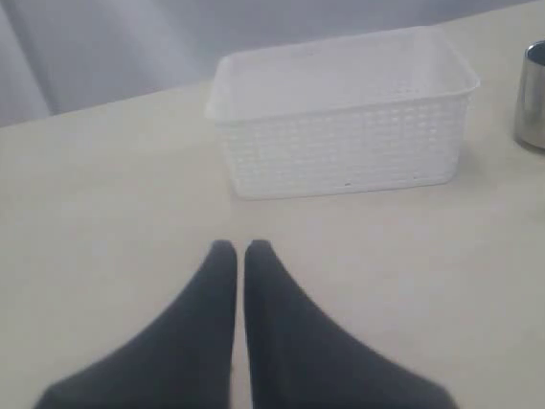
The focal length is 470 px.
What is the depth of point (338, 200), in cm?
40.7
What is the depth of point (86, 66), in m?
0.71
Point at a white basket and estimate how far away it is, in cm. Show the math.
Location: (358, 112)
Edges: (217, 129), (467, 100)
Span in the image = √((467 - 217)² + (129 - 100)²) = 252 px
Real span ≈ 19.4 cm
Depth = focal length × real span / span in the image = 470 × 19.4 / 252 = 36.2 cm
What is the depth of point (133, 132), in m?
0.60
